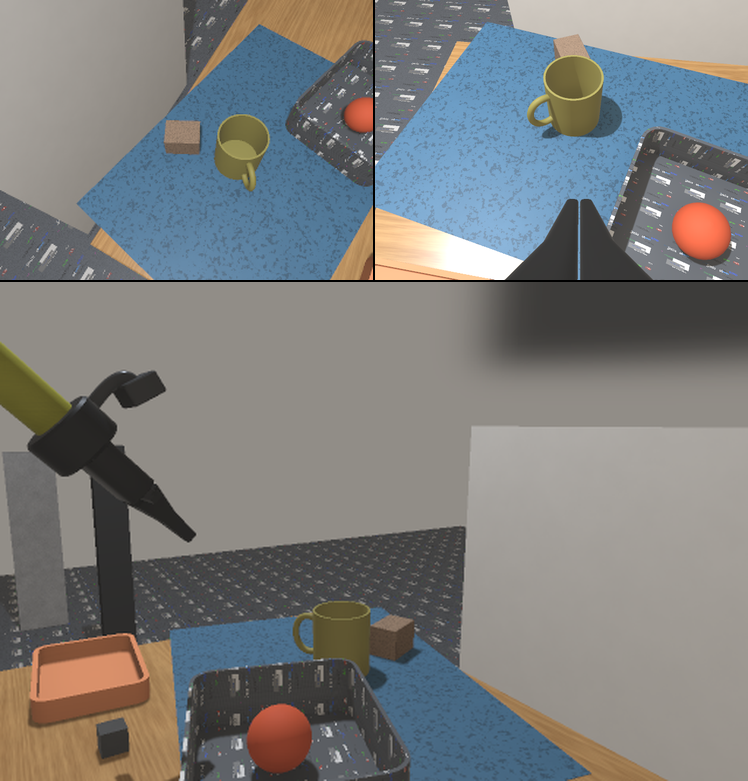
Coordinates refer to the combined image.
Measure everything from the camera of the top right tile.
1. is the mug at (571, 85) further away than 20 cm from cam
yes
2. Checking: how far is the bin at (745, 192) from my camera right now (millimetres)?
It's roughly 371 mm from the lens.
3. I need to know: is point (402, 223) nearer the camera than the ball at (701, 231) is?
no
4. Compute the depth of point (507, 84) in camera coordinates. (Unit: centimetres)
The camera is 49.9 cm from point (507, 84).
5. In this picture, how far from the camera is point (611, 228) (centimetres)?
I'd estimate 35.9 cm.
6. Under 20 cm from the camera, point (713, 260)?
no
